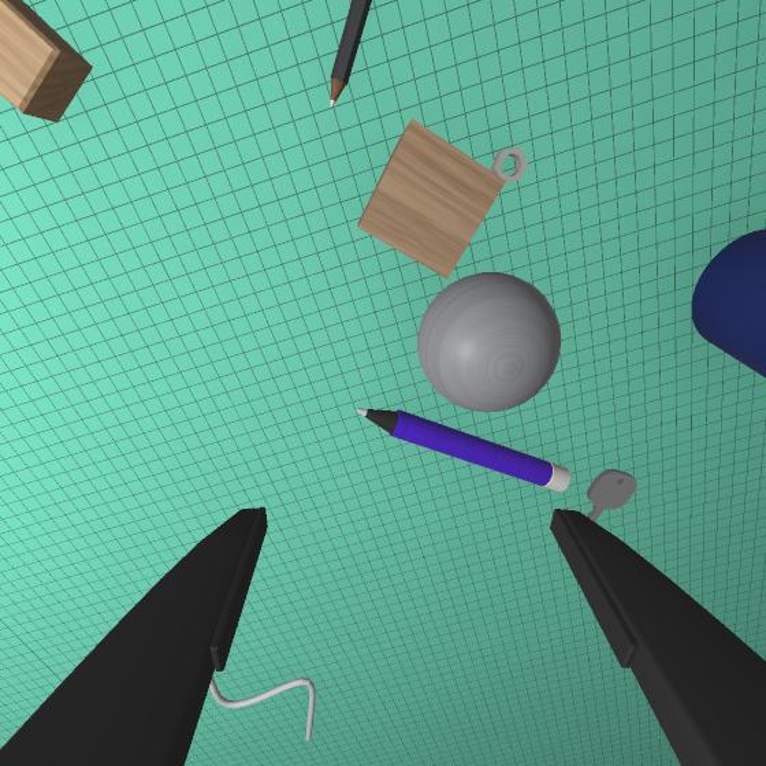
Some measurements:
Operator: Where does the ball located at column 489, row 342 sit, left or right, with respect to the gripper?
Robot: Right!
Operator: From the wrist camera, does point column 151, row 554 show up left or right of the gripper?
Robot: From what I can see, left.
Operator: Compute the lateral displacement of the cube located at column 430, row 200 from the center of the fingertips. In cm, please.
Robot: About 1.3 centimeters right, I think.
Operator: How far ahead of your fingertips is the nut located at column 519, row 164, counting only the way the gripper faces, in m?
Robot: Roughly 0.132 meters ahead of the tips.
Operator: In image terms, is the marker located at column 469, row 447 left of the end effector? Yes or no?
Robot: No
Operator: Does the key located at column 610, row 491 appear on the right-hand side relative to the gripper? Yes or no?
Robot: Yes
